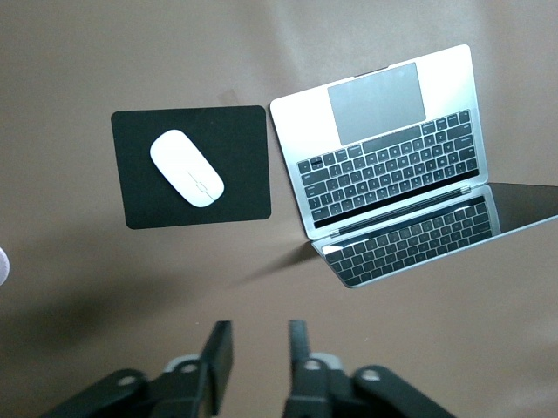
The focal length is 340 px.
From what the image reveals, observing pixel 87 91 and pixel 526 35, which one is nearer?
pixel 87 91

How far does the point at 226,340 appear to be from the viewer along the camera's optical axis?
14.9 centimetres

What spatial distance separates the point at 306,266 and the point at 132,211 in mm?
267

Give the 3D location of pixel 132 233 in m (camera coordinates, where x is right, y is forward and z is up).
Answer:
(-0.213, 0.481, -0.030)

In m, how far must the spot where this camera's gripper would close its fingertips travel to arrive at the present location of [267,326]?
0.393

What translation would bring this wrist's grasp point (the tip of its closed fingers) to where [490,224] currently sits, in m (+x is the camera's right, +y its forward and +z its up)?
(0.239, 0.204, 0.050)

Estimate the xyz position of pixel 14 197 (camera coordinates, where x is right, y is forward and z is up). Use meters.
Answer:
(-0.360, 0.451, 0.021)

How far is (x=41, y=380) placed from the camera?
50.8 cm

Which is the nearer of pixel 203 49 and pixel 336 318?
pixel 203 49

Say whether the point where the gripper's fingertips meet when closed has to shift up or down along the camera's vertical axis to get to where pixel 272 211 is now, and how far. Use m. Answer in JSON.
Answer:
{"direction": "up", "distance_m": 0.065}

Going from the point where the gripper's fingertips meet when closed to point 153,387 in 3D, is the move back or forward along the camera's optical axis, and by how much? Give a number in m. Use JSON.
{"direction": "back", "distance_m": 0.051}

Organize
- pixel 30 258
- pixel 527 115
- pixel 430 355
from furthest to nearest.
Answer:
pixel 430 355 → pixel 527 115 → pixel 30 258

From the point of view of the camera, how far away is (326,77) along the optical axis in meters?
0.471

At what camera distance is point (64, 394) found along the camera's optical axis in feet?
1.697

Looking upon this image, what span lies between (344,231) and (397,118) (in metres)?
0.181

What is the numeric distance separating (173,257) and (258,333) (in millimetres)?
181

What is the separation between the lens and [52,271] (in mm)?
477

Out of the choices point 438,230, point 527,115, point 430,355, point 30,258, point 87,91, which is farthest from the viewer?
point 430,355

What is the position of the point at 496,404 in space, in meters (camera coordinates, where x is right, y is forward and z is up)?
(0.408, 0.636, -0.364)

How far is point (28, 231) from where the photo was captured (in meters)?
0.462

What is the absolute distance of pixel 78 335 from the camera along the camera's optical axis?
0.501m

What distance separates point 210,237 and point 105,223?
14.8 centimetres

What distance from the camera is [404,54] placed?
0.478m

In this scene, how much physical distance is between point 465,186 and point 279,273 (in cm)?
32.1

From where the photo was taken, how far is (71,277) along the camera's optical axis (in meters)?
0.483

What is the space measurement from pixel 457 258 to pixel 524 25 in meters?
0.362
